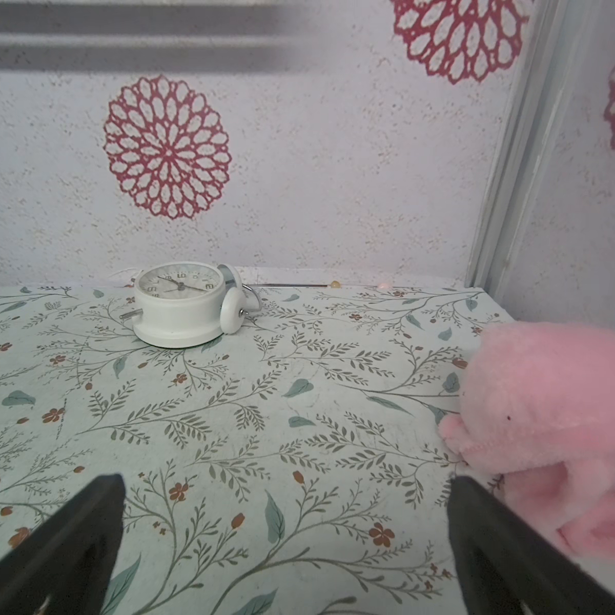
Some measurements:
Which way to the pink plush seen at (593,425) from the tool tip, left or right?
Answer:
Right.
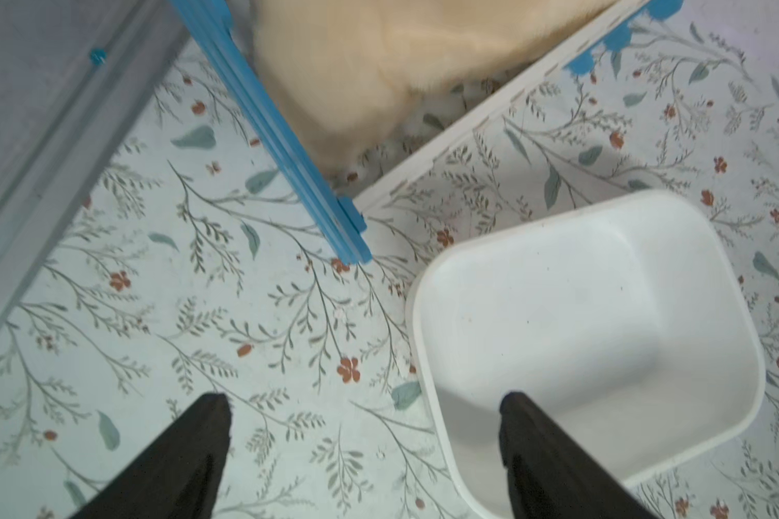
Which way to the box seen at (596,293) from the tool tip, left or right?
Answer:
Right.
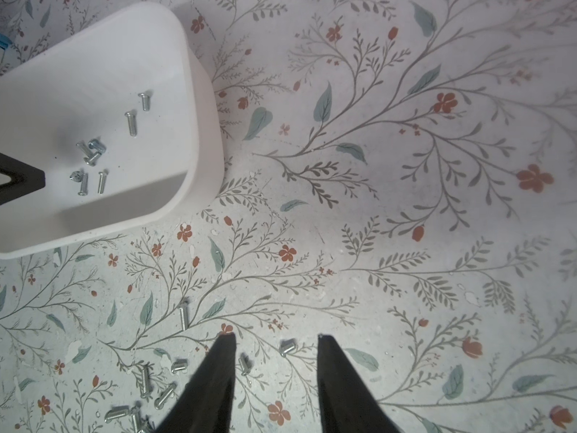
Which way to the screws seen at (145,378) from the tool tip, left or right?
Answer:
Left.
